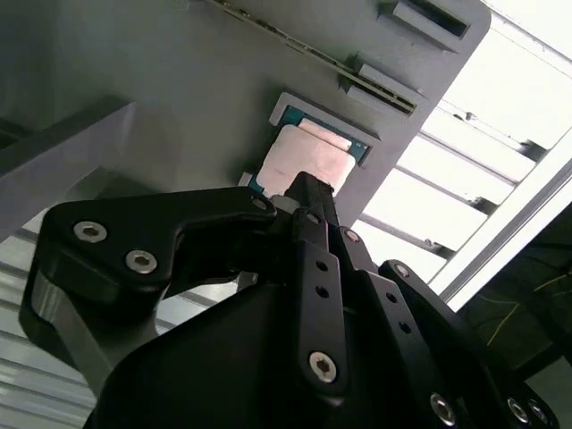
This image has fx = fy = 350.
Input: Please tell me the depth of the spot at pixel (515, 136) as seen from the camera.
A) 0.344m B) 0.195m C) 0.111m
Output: B) 0.195m
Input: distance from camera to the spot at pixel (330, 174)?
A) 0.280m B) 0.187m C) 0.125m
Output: B) 0.187m
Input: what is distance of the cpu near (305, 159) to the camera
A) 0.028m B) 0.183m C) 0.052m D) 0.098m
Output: B) 0.183m
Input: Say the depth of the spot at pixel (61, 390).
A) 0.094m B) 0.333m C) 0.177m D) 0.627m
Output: B) 0.333m
